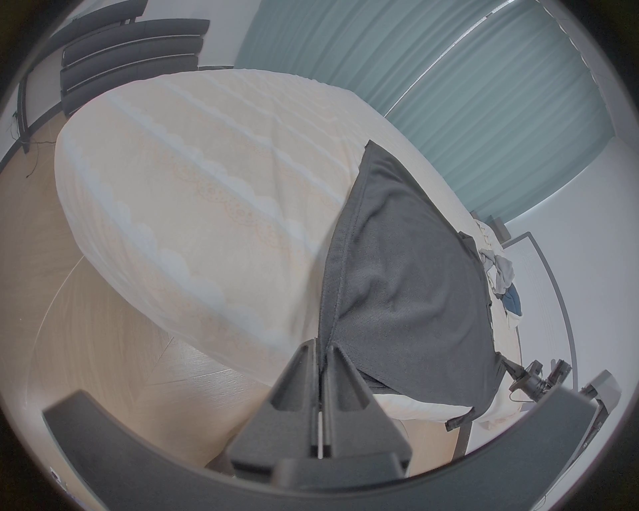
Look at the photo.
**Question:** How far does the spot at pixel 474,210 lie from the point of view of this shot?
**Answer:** 141.3 centimetres

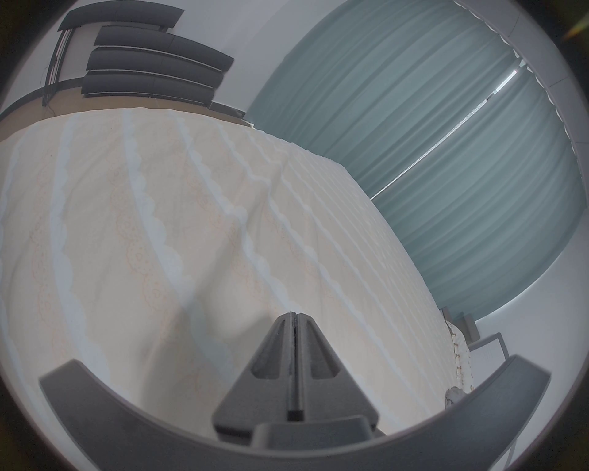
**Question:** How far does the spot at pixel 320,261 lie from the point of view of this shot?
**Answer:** 21.3 centimetres

